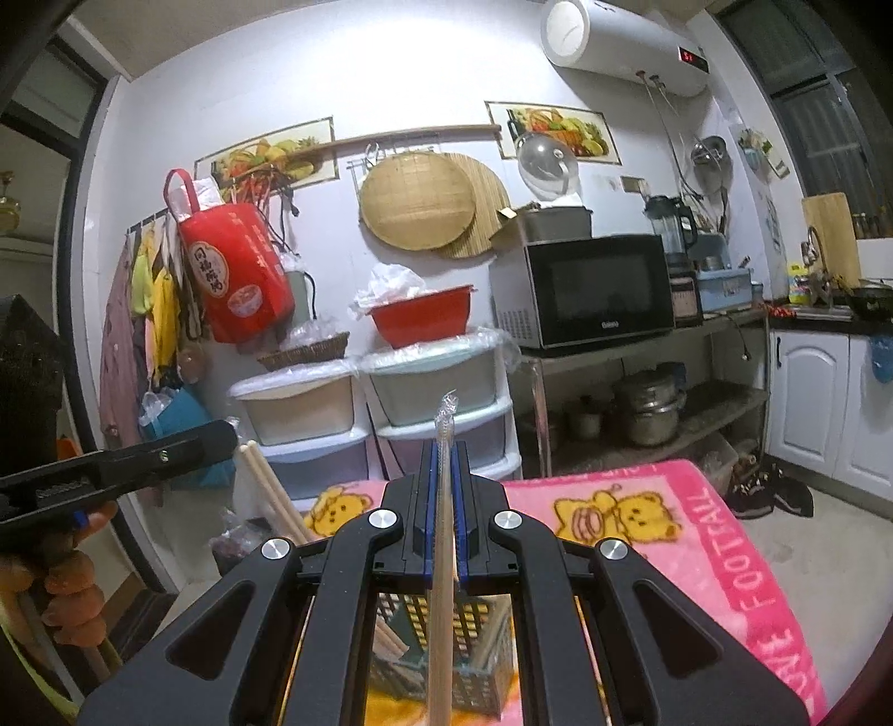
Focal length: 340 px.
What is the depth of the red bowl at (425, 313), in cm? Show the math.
True size: about 24.1 cm
Opposite edges: (376, 328), (470, 308)
Apparent size = sqrt((470 - 376)^2 + (328 - 308)^2) = 96 px
Depth = focal length * true size / apparent size = 340 * 24.1 / 96 = 85.4 cm
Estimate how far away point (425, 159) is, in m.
1.023
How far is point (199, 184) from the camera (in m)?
0.656
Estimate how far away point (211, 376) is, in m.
0.991
